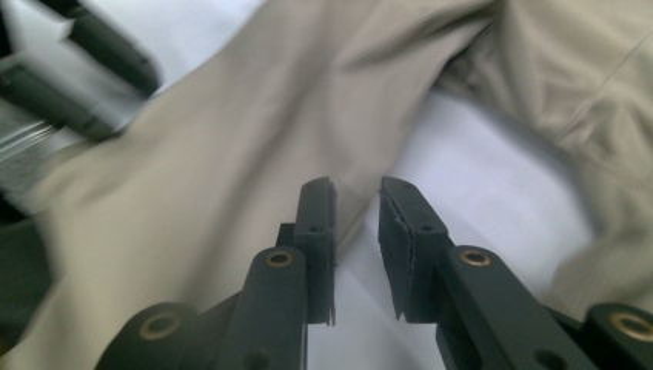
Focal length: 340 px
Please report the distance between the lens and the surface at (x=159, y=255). around 10.9cm
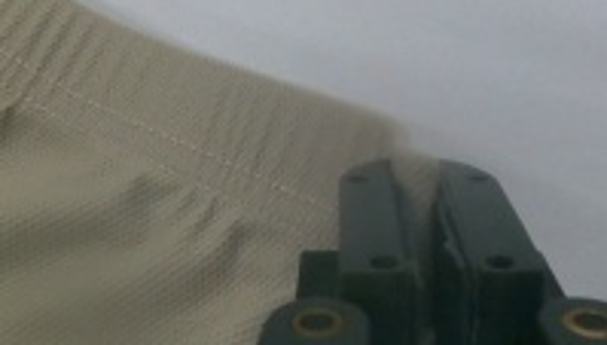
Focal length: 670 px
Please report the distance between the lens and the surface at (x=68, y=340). around 10.4cm
